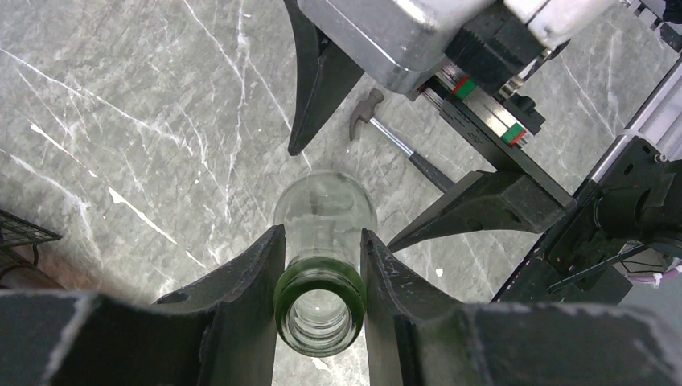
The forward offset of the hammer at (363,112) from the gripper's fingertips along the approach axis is 0.251 m.
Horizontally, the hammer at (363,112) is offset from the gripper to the right.
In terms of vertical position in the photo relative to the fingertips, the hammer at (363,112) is further up.
